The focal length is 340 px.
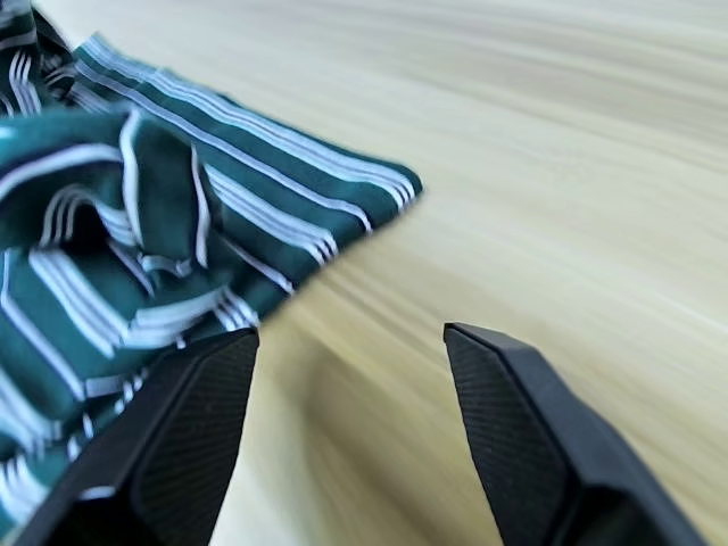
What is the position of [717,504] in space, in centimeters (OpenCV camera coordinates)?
(8.9, 5.3, 8.3)

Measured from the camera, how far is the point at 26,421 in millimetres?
112

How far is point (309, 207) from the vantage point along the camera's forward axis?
0.157m

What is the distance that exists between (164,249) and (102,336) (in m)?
0.036

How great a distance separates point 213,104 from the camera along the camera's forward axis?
224 mm

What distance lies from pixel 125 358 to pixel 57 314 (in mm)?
38

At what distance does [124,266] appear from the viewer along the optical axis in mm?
134

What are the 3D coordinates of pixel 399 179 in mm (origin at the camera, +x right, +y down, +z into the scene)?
(17, -52, 157)

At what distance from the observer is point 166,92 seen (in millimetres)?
245

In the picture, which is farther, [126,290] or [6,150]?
[126,290]

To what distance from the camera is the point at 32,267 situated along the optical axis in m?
0.127

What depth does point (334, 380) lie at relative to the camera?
0.116 meters

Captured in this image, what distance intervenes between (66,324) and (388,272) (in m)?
0.119

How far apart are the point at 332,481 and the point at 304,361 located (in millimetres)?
39

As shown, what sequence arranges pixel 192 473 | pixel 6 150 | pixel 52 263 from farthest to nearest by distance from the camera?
pixel 52 263, pixel 6 150, pixel 192 473

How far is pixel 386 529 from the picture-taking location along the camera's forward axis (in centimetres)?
9.2

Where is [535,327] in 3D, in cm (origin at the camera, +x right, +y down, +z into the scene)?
(5.7, 1.1, 11.5)

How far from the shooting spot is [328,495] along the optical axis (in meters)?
0.098

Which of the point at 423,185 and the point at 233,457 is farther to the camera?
the point at 423,185

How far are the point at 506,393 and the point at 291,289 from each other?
0.092 metres

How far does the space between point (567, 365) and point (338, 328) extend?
0.075 meters

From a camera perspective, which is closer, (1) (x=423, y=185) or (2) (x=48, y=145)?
(2) (x=48, y=145)

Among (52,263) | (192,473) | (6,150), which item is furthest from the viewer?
(52,263)
